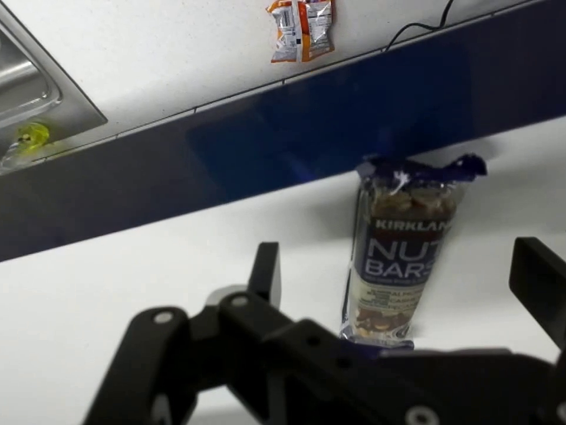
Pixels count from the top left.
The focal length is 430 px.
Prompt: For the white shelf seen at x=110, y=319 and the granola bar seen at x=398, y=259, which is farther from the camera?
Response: The white shelf

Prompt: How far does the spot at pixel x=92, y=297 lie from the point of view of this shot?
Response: Roughly 23.5 cm

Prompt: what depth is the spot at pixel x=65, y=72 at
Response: Roughly 88.4 cm

